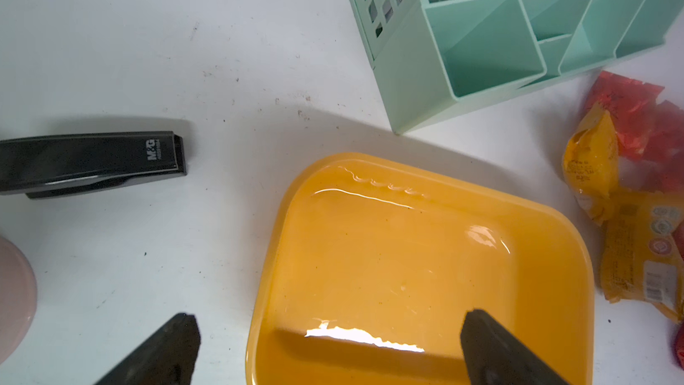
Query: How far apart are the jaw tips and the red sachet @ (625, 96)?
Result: 389 millimetres
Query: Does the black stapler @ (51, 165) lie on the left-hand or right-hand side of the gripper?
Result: left
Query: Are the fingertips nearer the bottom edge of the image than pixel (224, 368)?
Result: no
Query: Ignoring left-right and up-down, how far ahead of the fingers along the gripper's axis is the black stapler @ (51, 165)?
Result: 87 millimetres
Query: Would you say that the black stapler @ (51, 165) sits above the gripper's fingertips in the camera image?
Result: yes
